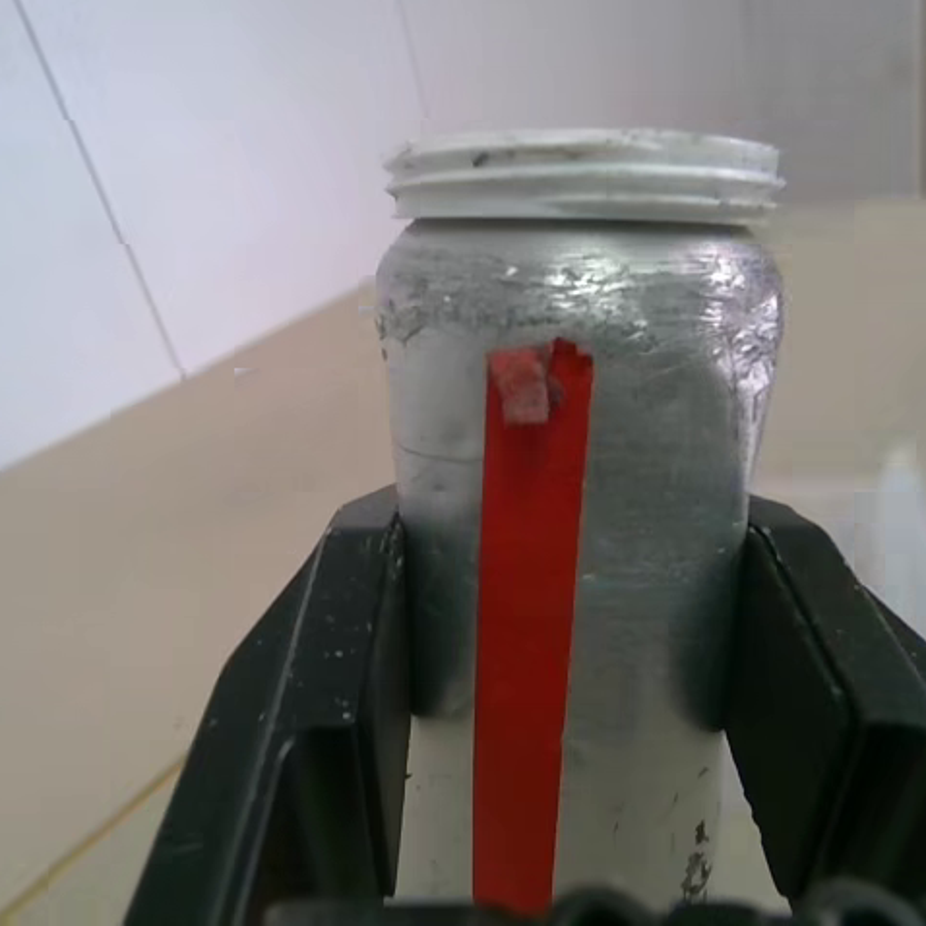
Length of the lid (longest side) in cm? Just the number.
3.6
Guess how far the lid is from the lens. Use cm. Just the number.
6.5
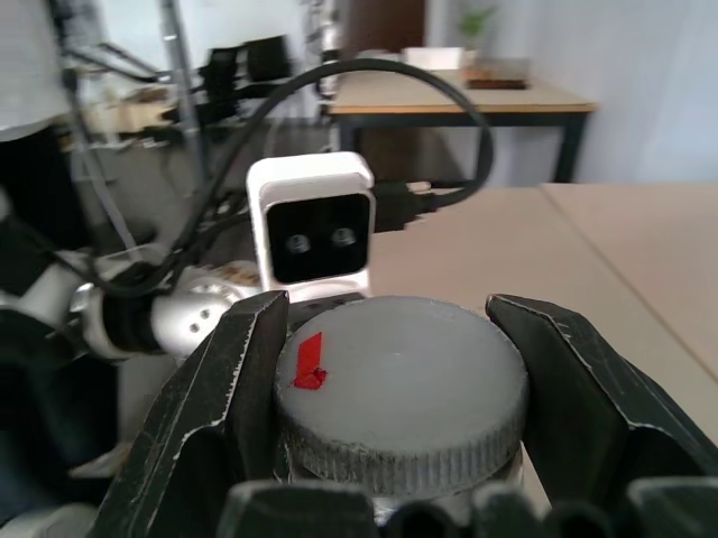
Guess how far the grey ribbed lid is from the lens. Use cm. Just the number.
7.3
